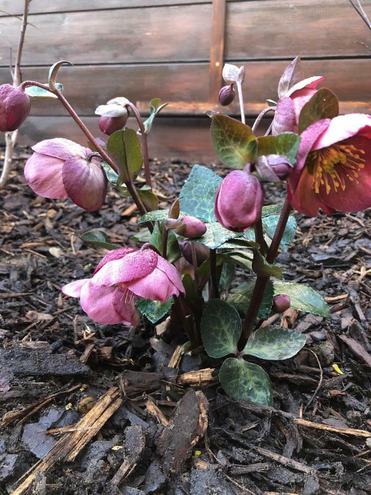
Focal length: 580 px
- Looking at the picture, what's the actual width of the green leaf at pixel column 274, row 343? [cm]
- 2.3 centimeters
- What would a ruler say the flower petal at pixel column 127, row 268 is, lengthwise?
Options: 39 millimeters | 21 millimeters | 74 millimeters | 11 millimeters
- 39 millimeters
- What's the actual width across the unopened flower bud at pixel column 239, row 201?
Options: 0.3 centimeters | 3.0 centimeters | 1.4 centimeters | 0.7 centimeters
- 3.0 centimeters
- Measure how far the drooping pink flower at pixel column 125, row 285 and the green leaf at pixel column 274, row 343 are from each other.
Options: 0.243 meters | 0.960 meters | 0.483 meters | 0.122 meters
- 0.122 meters
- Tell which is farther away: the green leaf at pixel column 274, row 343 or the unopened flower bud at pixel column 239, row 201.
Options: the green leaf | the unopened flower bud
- the green leaf
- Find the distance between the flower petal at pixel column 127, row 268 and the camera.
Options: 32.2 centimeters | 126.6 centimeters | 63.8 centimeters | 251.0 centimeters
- 32.2 centimeters
